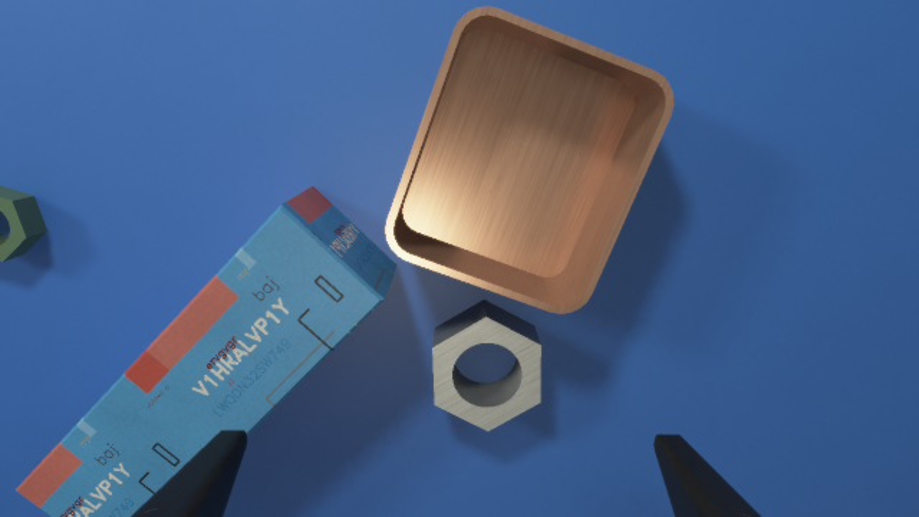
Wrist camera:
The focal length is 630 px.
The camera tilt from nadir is 14°.
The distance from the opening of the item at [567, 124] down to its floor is 0.029 metres.
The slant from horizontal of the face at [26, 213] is 90°.
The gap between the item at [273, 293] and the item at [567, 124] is 0.010 metres.
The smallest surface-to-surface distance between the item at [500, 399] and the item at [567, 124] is 0.012 metres.
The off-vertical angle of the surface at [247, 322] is 90°.
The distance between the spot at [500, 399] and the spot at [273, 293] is 0.076 metres.
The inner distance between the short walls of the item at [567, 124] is 0.062 metres.
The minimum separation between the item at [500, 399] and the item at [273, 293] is 0.023 metres.
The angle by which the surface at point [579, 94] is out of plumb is 90°.
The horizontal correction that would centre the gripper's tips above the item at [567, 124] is 0.060 metres.
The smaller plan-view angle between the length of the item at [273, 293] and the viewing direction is 45°.
